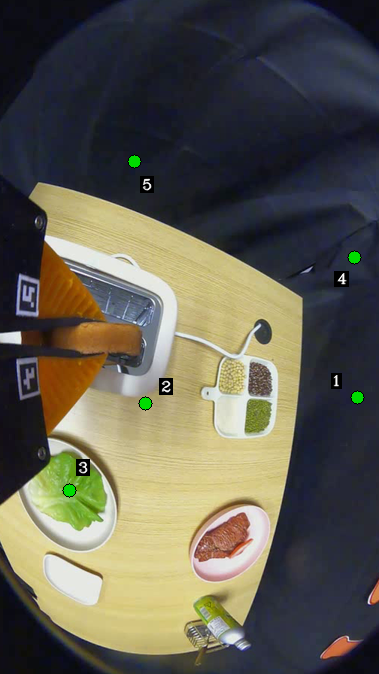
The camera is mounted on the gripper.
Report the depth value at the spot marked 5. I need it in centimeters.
The spot marked 5 is at a depth of 62.1 cm.
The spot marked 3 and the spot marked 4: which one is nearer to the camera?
Of the two, the spot marked 3 and the spot marked 4, the one nearest the camera is the spot marked 3.
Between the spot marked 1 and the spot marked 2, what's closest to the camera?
Of the spot marked 1 and the spot marked 2, nearest the camera position is the spot marked 2.
